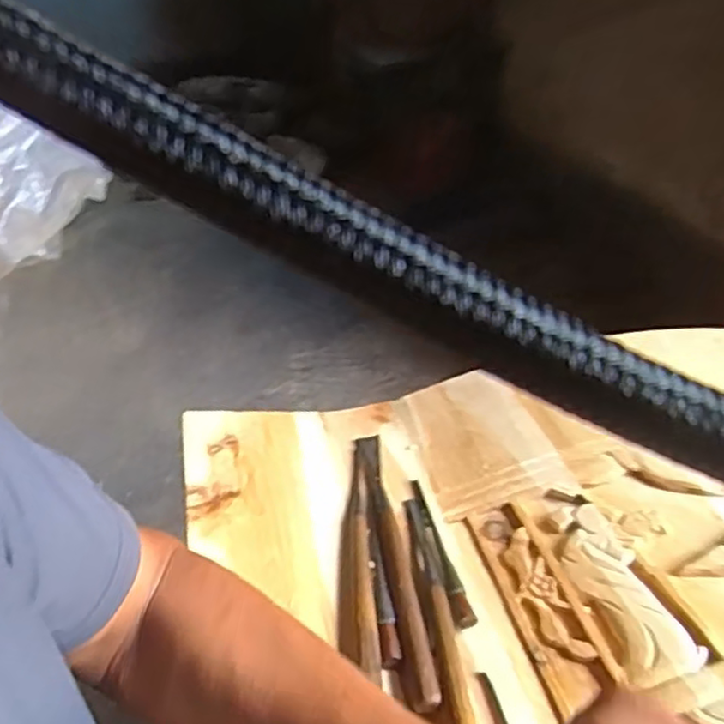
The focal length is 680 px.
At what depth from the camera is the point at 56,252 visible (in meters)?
1.511

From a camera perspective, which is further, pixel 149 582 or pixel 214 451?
pixel 214 451

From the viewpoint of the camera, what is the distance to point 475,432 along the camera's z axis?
1.985 ft

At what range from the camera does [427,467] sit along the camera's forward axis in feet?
1.939

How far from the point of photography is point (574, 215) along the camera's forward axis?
2.038 metres

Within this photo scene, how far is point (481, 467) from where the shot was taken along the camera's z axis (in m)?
0.570

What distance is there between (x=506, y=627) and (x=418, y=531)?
10.3 centimetres

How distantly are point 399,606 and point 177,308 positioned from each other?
1569mm

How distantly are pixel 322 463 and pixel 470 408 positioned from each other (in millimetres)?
146

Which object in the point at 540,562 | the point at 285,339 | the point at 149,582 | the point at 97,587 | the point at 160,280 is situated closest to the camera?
the point at 97,587

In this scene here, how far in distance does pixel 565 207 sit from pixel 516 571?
70.02 inches

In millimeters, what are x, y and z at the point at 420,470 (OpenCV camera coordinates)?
(51, 95, 589)

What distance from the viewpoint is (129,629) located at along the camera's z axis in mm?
355

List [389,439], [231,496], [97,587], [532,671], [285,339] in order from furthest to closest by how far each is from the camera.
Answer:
[285,339] → [389,439] → [231,496] → [532,671] → [97,587]

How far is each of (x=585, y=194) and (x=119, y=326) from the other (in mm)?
1387

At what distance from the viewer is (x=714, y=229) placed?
155.3cm

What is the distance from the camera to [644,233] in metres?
1.788

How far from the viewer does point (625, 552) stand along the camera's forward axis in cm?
47.2

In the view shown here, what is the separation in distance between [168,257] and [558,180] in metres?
1.238

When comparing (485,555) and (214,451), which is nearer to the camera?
(485,555)

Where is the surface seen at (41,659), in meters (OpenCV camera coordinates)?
(-0.130, 0.121, 0.275)

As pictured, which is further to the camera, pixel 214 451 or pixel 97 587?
pixel 214 451

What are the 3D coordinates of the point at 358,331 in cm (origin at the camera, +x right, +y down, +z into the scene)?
(-1.0, -7.7, 171.0)
